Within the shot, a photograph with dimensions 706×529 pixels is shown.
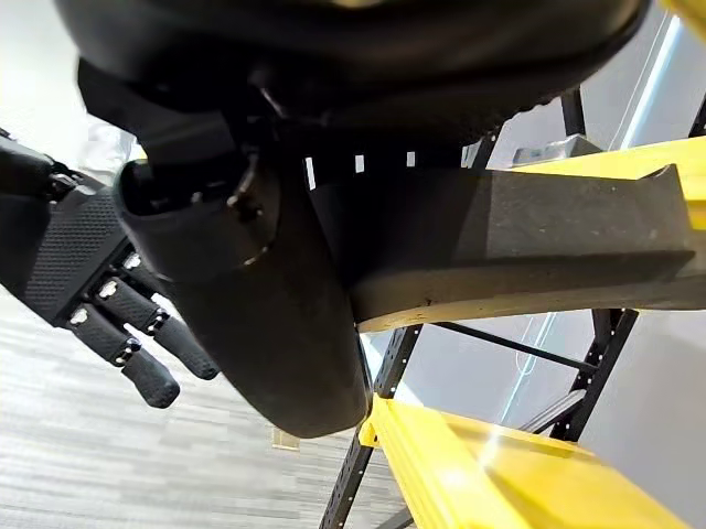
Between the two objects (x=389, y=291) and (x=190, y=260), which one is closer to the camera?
(x=190, y=260)

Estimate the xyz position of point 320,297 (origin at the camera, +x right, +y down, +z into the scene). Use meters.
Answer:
(-0.007, 0.005, 0.072)

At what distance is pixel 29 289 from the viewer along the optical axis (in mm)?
201

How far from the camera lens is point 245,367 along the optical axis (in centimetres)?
8.0

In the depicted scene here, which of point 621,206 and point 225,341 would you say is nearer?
point 225,341

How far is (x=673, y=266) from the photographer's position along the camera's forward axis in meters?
0.11

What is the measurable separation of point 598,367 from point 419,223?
77.0cm

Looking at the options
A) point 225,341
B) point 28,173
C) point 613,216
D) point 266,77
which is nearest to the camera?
point 266,77

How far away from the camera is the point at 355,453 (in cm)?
58.6

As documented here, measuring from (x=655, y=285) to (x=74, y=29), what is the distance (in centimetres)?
16.3

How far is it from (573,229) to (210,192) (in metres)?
0.11

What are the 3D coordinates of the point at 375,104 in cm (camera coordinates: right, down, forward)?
(0.4, -2.9, 5.6)

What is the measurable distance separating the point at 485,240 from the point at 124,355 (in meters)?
0.20

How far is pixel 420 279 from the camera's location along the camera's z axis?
0.08m

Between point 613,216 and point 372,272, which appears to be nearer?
point 372,272

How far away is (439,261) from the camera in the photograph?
0.277 ft

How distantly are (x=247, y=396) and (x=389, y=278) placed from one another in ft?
0.17

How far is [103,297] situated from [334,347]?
18.7 cm

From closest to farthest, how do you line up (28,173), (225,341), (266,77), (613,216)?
(266,77), (225,341), (613,216), (28,173)

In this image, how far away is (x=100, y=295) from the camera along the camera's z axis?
0.20 meters

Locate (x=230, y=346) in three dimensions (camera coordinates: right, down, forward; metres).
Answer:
(-0.027, 0.016, 0.074)

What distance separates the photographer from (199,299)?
64mm

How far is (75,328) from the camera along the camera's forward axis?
193 millimetres
